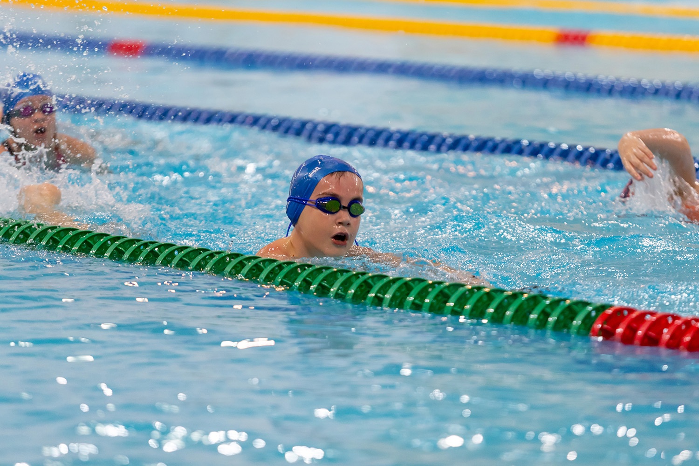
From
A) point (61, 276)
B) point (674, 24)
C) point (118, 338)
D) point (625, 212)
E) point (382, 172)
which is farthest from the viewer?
point (674, 24)

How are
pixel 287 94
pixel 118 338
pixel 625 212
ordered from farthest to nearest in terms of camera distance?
1. pixel 287 94
2. pixel 625 212
3. pixel 118 338

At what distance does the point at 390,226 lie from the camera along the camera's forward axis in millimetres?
8094

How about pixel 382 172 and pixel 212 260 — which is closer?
pixel 212 260

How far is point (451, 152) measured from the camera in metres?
11.0

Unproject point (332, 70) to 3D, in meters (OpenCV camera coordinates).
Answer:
(-0.16, -1.62, 17.22)

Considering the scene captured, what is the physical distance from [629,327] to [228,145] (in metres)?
6.54

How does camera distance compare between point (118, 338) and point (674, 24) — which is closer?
point (118, 338)

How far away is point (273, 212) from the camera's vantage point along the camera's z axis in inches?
335

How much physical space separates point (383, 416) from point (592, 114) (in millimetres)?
9803

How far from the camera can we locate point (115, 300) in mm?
5473

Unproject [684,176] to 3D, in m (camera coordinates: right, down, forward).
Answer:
(1.51, -0.25, 7.75)

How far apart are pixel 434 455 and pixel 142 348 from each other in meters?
1.29

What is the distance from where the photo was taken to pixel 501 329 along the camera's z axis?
5195 millimetres

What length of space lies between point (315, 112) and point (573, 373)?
9245 mm

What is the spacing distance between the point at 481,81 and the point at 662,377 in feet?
38.3

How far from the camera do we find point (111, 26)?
72.7 feet

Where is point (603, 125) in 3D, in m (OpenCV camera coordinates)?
(1.88, -0.80, 12.80)

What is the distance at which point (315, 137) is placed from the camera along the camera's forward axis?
11.6m

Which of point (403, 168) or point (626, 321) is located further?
point (403, 168)

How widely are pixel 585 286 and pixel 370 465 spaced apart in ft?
9.50

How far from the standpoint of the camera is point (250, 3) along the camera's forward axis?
2827 cm

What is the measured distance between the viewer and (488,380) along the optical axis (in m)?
4.40
